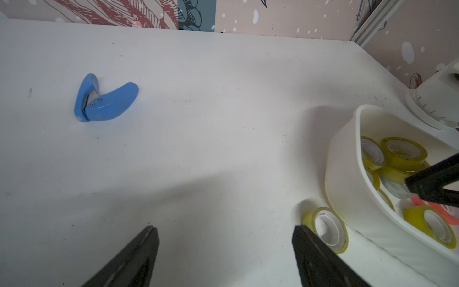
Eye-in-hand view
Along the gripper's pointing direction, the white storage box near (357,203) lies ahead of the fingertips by 58 millimetres.
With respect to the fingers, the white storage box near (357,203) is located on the right.
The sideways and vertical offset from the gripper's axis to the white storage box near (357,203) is 135 millimetres to the right and 41 millimetres down.
